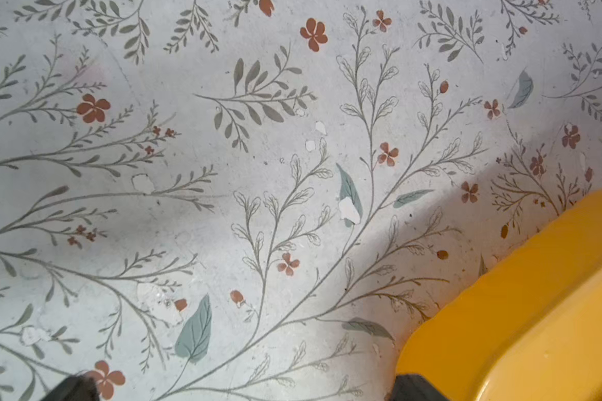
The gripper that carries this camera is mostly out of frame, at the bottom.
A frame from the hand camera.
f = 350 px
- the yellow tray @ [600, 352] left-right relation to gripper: right
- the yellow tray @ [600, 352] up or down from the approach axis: down
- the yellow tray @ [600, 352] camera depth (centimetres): 25
